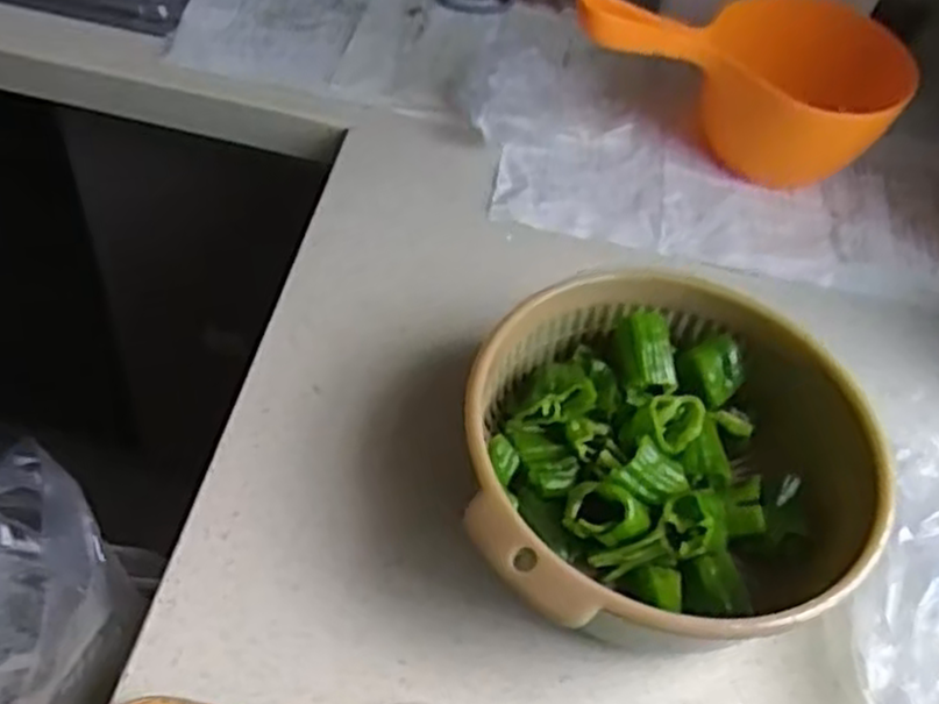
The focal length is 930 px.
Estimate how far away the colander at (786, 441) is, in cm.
53.2
